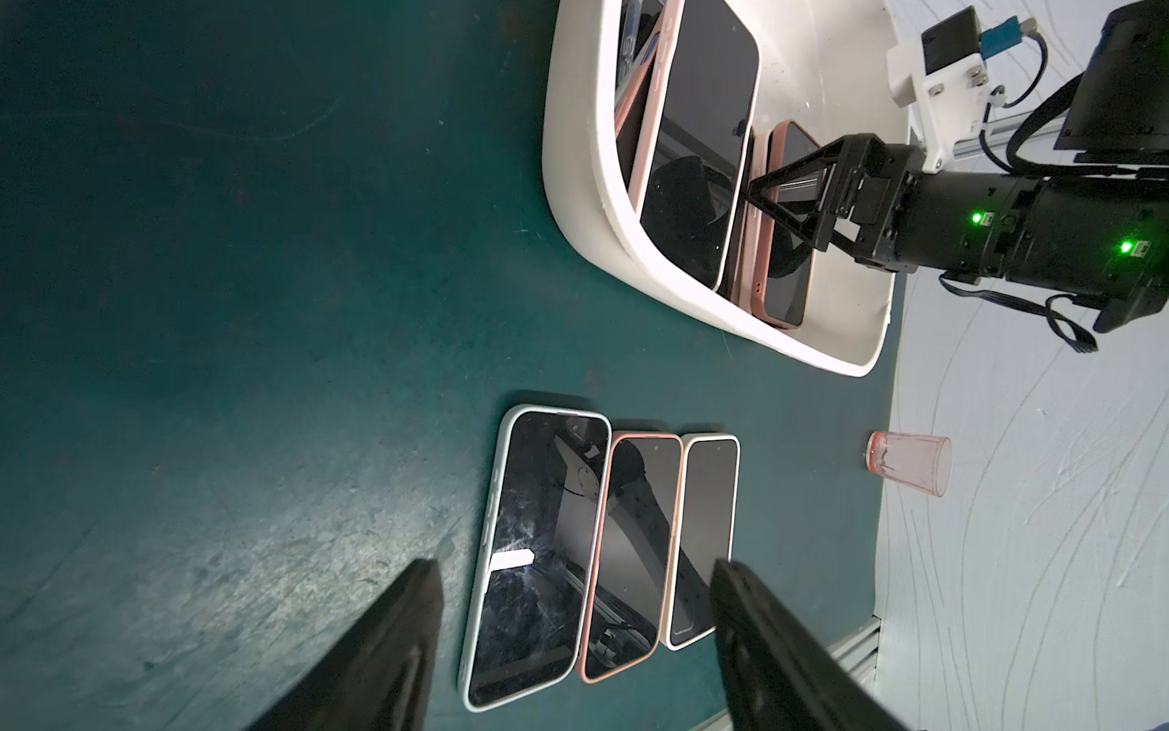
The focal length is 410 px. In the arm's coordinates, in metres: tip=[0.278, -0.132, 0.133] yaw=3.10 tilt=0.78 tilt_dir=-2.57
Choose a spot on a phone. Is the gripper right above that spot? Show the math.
Phone: at (542, 519)
Going straight down, the gripper lands at: (415, 461)
Gap right in the picture ≈ 0.065 m
Gap up in the picture ≈ -0.041 m
Picture right, in the arm's axes = (cos(yaw), sin(yaw)) = (cos(3.10), sin(3.10)) = (-0.999, 0.042)
Picture up, in the arm's axes = (-sin(yaw), cos(yaw)) = (-0.042, -0.999)
Move = gap right * picture right + gap up * picture up = 0.065 * (-0.999, 0.042) + (-0.041) * (-0.042, -0.999) = (-0.063, 0.044) m
Target = tip + move = (0.278, -0.132) + (-0.063, 0.044) = (0.215, -0.088) m
Distance to move = sqrt((-0.063)^2 + 0.044^2) = 0.077 m
Lined up (within 0.02 m)? 0.077 >= 0.02, so no
